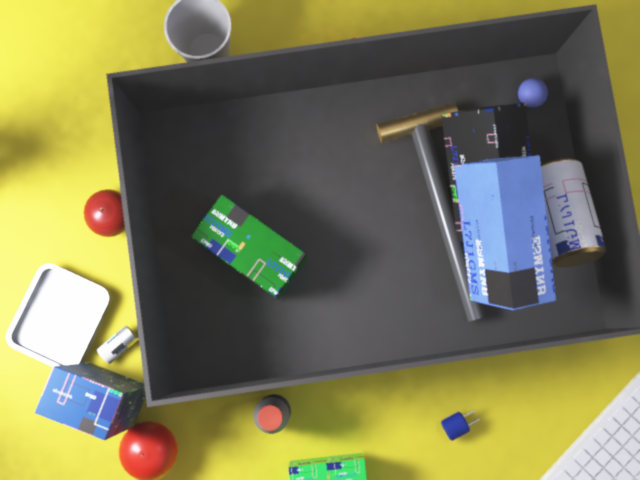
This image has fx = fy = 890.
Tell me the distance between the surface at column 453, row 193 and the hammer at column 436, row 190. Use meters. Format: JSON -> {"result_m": 0.03}
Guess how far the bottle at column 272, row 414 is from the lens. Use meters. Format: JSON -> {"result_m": 1.09}
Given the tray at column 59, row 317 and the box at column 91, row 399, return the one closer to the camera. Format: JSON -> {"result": "box"}
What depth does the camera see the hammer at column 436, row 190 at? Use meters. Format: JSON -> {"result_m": 1.20}
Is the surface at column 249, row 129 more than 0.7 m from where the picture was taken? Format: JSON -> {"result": true}
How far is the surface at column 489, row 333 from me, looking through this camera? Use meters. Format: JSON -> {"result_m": 1.20}
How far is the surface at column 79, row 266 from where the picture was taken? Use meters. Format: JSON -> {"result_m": 1.22}
